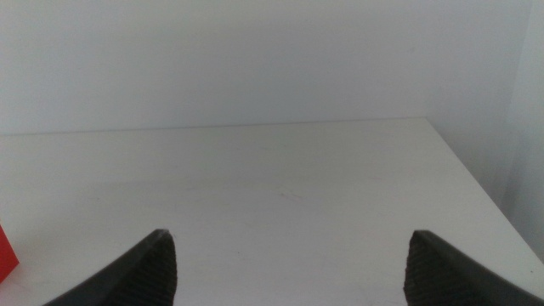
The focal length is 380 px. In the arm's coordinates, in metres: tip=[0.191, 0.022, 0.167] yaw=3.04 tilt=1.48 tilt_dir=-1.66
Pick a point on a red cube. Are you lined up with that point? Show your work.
Red cube: at (8, 259)
Where the gripper would land, going straight down: below the image
Error right in the image ~ -0.261 m
Error up in the image ~ 0.186 m
Image right, in the arm's axes = (cos(yaw), sin(yaw)) = (cos(3.04), sin(3.04)) = (-0.995, 0.101)
Image up, in the arm's axes = (-sin(yaw), cos(yaw)) = (-0.101, -0.995)
Move = error right * image right + error up * image up = -0.261 * (-0.995, 0.101) + 0.186 * (-0.101, -0.995) = (0.241, -0.211) m
New position = tip + move = (0.191, 0.022) + (0.241, -0.211) = (0.432, -0.189) m
Distance to move = sqrt(0.241**2 + (-0.211)**2) = 0.320 m
Lined up (within 0.02 m)? 0.320 >= 0.02, so no
